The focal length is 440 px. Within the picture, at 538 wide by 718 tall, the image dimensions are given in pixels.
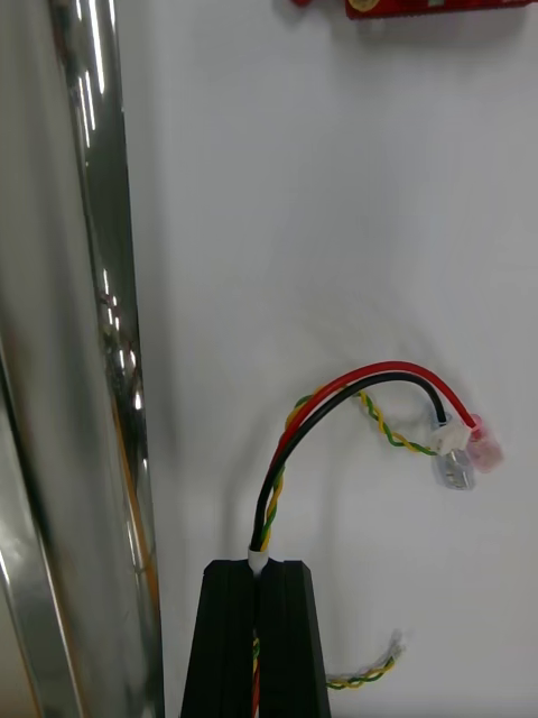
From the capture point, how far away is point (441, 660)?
146mm

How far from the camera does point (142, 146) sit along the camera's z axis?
0.295 ft

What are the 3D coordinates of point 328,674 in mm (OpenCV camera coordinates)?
(23, 106, 147)

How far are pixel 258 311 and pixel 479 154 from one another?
5.7 centimetres

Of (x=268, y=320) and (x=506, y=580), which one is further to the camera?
(x=506, y=580)

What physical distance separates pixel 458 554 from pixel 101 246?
0.129 meters

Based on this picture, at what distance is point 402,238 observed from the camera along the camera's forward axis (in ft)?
0.320

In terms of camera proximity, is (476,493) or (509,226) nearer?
(509,226)

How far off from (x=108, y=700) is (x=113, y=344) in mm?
99

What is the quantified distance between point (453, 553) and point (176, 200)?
124 millimetres

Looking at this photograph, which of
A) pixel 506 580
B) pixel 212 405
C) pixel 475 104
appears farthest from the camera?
pixel 506 580

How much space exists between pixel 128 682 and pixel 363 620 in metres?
0.073

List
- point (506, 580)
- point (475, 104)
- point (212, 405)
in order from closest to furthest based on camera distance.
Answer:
point (475, 104) → point (212, 405) → point (506, 580)

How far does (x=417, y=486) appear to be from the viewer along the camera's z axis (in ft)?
0.398

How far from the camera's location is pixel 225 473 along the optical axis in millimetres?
118

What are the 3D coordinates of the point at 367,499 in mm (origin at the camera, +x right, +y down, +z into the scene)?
(30, 39, 123)

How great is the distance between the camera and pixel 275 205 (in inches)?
3.72

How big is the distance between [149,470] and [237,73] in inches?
3.73

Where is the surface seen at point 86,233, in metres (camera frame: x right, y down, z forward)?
(-0.034, -0.025, 0.087)

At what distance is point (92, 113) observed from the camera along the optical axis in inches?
3.23

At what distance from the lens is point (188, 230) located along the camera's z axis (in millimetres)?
96

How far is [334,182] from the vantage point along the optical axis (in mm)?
93

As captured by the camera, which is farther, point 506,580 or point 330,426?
point 506,580
